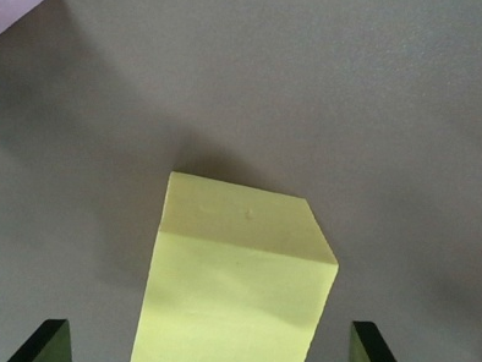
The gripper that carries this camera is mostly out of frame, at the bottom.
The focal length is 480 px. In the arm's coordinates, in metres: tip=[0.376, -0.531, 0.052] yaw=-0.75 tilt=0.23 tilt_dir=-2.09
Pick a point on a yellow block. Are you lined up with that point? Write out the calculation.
Yellow block: pixel (234, 288)
Where the gripper would land: (210, 348)
Error right in the picture ≈ 0.009 m
Error up in the picture ≈ 0.026 m
Picture right, in the arm's axes = (cos(yaw), sin(yaw)) = (cos(-0.75), sin(-0.75)) = (0.732, -0.682)
Picture up, in the arm's axes = (-sin(yaw), cos(yaw)) = (0.682, 0.732)
Move = error right × picture right + error up × picture up = 0.009 × (0.732, -0.682) + 0.026 × (0.682, 0.732) = (0.024, 0.013) m
Target = tip + move = (0.376, -0.531) + (0.024, 0.013) = (0.400, -0.518) m
Length of the move = √(0.024² + 0.013²) = 0.027 m
Lined up (within 0.02 m)? 0.027 ≥ 0.02, so no
